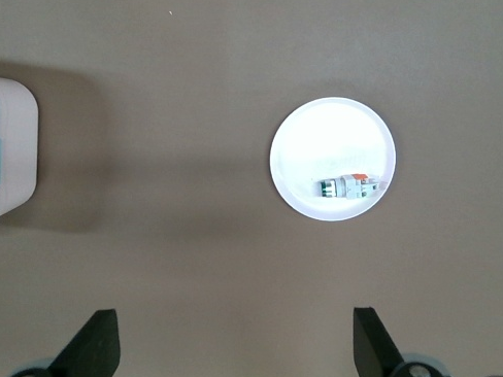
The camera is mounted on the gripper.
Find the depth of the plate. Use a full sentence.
The camera sees the plate at a depth of 598 mm.
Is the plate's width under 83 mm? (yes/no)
no
